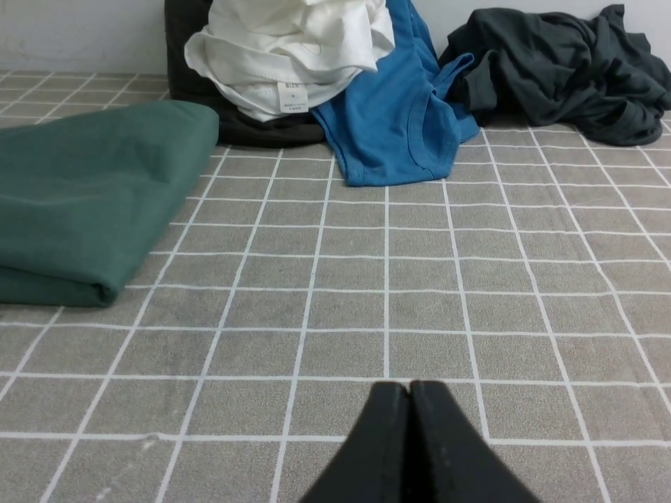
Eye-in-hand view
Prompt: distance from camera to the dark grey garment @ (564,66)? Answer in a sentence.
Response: The depth of the dark grey garment @ (564,66) is 62.3 centimetres.

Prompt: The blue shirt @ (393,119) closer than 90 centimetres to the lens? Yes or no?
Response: Yes

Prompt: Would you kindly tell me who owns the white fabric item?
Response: I'm sorry, but I can't tell who owns it from the photo.

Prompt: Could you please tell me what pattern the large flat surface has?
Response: A grid of pale lines

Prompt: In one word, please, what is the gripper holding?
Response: Nothing

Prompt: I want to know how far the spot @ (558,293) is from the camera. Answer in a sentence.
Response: Seen from the camera, the spot @ (558,293) lies at a depth of 40.7 centimetres.

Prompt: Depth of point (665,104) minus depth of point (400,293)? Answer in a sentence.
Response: The distance from the camera to point (665,104) exceeds that to point (400,293) by 24.3 centimetres.

